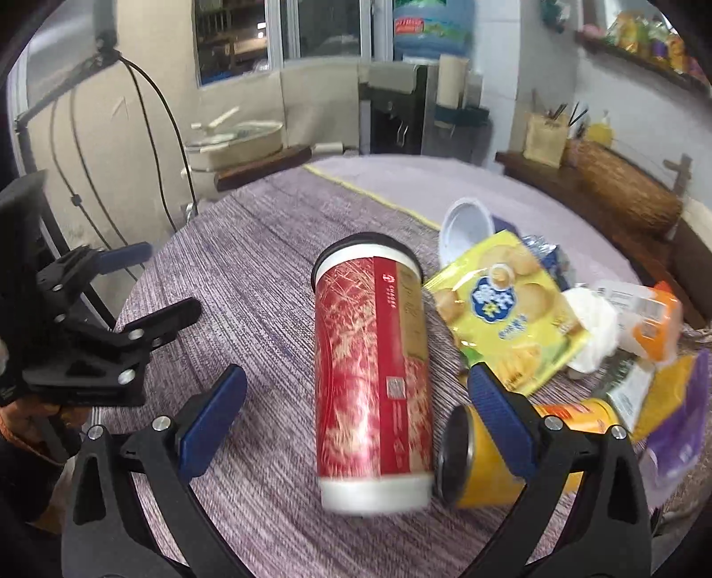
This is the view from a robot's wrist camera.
Point (x=299, y=71) or point (x=265, y=328), farther from camera? Answer in a sentence.
Answer:
Comparing how far point (x=299, y=71) and point (x=265, y=328) are from the camera, the farther is point (x=299, y=71).
How do point (x=202, y=455) and point (x=444, y=116) compare, which is closer to the camera? Answer in a sentence.
Answer:
Comparing how far point (x=202, y=455) and point (x=444, y=116) are from the camera, the nearer is point (x=202, y=455).
How far is point (x=282, y=364) from where the picture was taken? Answer in a sentence.
Answer:
Point (x=282, y=364) appears at a camera distance of 7.6 inches.
Measure the straight-line distance from point (x=265, y=328) to point (x=202, y=455). Answer in a sentence.
Answer:
The distance separating point (x=265, y=328) and point (x=202, y=455) is roughly 6.1 inches.
What's the length of the vector from point (x=442, y=236) to point (x=444, y=116)? Answer in a sentence.
Answer:
The actual distance between point (x=442, y=236) and point (x=444, y=116) is close to 24.8 inches.
